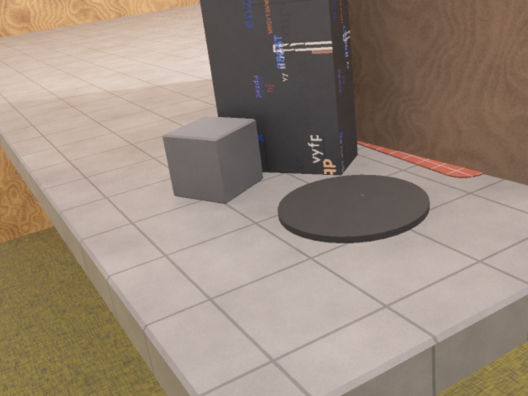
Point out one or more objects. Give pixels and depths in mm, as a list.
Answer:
- coaster [353,209]: 338 mm

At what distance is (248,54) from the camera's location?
391 mm

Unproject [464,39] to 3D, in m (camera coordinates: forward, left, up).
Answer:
(0.353, -0.119, 0.095)

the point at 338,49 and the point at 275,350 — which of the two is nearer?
the point at 275,350

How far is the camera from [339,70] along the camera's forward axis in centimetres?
38.2

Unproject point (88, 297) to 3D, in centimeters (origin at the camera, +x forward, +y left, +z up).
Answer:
(156.8, 46.5, -26.3)

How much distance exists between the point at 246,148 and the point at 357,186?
0.077 metres

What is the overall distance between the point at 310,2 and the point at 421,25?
0.241 feet

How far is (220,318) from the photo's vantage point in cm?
26.0

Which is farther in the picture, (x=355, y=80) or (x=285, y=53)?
(x=355, y=80)

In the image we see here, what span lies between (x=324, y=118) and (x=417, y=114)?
0.216 feet

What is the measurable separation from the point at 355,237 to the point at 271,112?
129 millimetres

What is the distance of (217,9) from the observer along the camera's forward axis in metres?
0.387

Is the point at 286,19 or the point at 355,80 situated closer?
the point at 286,19

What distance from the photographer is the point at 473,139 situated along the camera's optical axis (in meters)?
0.370

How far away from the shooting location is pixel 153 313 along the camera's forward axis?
0.270 metres

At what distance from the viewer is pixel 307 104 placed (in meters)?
0.388

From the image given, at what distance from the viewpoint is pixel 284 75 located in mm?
387
